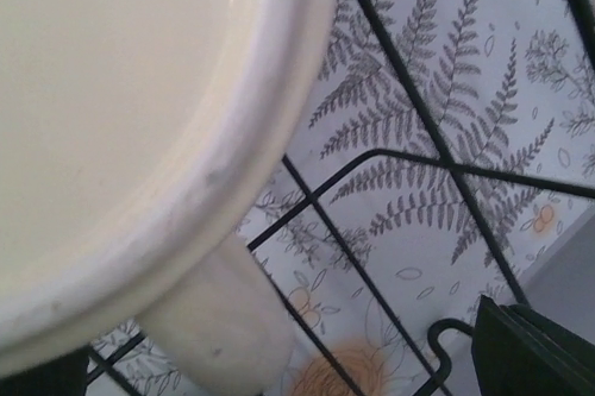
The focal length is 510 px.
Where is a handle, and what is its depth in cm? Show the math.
Location: (217, 322)
Edges: (181, 371), (273, 290)
Span in pixels = sqrt((273 - 181)**2 + (371 - 290)**2) = 123 px
Physical span ~ 1.8 cm
Distance = focal length * physical span / span in pixels = 510 * 1.8 / 123 = 7.5 cm
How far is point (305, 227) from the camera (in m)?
0.190
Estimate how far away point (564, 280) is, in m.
0.246
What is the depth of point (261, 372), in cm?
8.1
